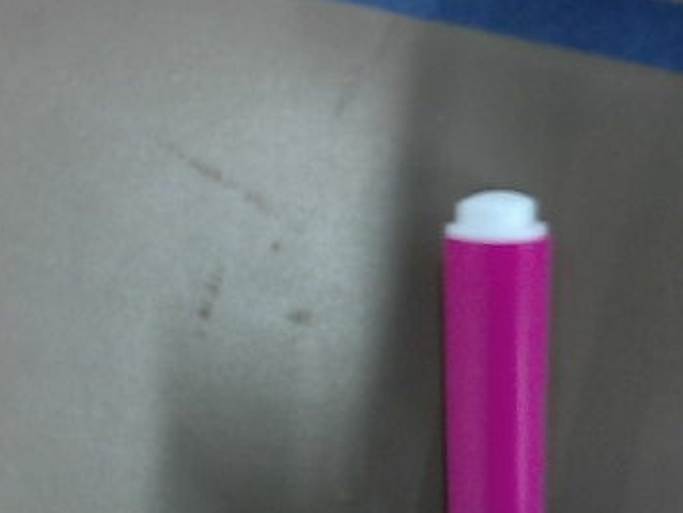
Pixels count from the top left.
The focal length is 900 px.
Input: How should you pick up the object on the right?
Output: Close gently on both sides of its long magenta body, rather than on the small white end.
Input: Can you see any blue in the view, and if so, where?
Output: Yes, there is a blue strip in the top right corner.
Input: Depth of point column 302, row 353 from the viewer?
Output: 14.7 cm
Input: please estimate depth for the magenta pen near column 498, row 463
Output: 13.5 cm
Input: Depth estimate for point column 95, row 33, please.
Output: 14.0 cm
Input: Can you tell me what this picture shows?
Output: A magenta pen-like object with a white end lies on a greyish surface with a few brownish marks, and a blue strip crosses the top right corner.
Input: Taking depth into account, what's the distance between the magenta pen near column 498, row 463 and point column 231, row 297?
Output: 5.0 cm
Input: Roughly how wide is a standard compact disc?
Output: About 12 centimetres.
